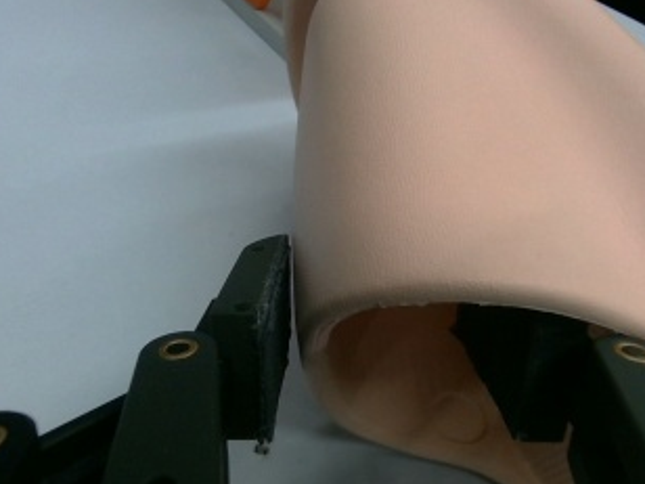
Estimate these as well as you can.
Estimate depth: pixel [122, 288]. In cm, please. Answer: I'd say 14.9 cm.
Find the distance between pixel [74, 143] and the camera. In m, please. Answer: 0.192 m.
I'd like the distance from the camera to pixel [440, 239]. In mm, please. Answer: Roughly 74 mm.
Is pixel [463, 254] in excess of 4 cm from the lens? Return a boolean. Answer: True
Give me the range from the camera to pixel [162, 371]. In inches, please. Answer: About 2.4 in from the camera.
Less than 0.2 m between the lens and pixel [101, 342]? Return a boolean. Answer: True
